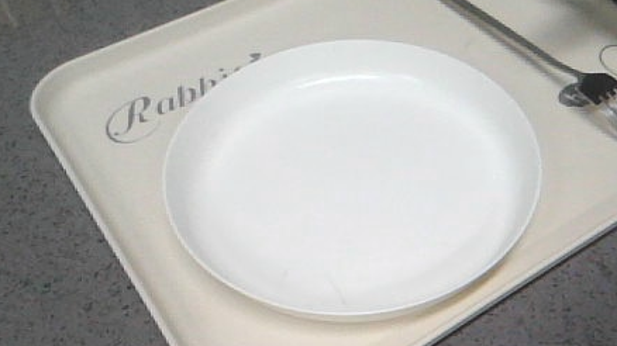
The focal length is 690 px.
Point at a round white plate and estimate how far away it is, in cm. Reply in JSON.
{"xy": [351, 172], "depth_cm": 35.6}
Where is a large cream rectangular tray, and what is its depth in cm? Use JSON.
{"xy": [95, 109], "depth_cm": 39.0}
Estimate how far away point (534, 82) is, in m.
0.398
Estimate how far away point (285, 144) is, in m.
0.369
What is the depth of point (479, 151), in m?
0.361
